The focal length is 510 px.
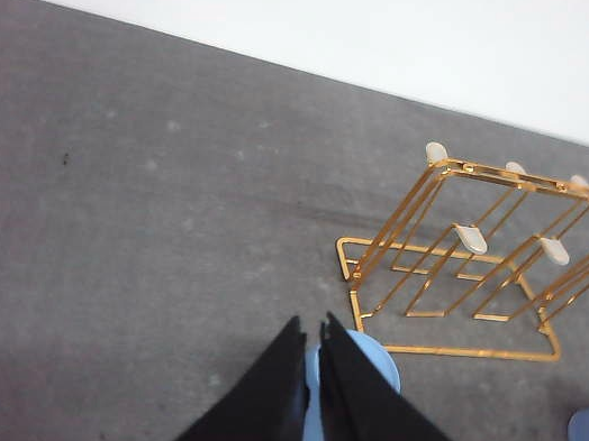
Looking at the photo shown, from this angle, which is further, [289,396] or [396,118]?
[396,118]

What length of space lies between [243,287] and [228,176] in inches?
5.70

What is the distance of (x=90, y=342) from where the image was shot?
38.5cm

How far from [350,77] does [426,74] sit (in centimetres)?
12.1

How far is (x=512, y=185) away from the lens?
0.40 metres

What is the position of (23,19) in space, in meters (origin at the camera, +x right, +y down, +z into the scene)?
(-0.325, -0.242, 0.622)

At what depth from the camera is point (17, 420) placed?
0.34 metres

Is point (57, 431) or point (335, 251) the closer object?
point (57, 431)

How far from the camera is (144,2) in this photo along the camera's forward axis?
2.215ft

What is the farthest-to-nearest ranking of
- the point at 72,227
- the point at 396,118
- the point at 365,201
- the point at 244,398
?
the point at 396,118
the point at 365,201
the point at 72,227
the point at 244,398

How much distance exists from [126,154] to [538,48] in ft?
2.06

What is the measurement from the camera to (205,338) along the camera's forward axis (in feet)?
1.37

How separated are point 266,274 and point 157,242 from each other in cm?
10.3

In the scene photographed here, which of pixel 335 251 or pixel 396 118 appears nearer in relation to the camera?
pixel 335 251

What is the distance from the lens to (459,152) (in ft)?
2.50

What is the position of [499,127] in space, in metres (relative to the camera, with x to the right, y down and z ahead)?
(0.353, -0.161, 0.867)

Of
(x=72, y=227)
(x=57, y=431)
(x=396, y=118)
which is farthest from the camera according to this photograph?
(x=396, y=118)

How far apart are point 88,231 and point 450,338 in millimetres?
353

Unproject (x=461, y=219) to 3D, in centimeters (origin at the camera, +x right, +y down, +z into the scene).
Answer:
(21.2, -0.1, 64.3)

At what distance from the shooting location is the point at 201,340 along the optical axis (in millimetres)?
415

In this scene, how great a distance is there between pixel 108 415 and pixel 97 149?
0.884 feet

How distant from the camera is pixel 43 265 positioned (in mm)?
413

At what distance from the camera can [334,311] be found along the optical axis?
1.572 feet
